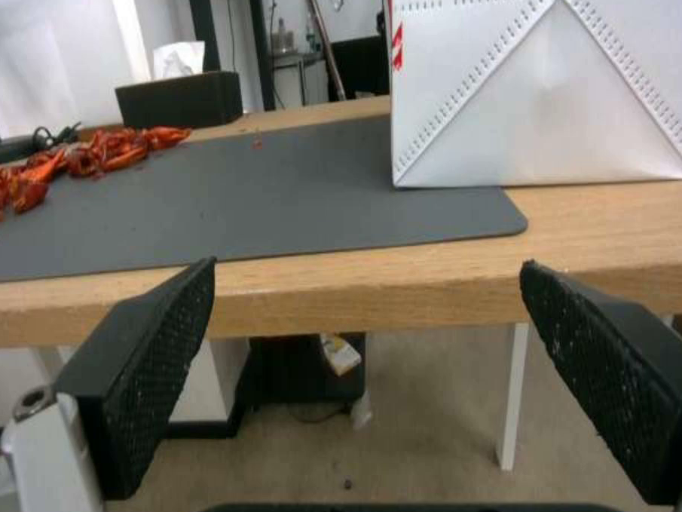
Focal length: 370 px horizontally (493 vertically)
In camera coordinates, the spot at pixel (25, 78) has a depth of 844 millimetres.
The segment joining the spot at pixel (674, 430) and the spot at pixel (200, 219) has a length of 288 millimetres.
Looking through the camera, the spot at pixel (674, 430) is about 68 millimetres away.
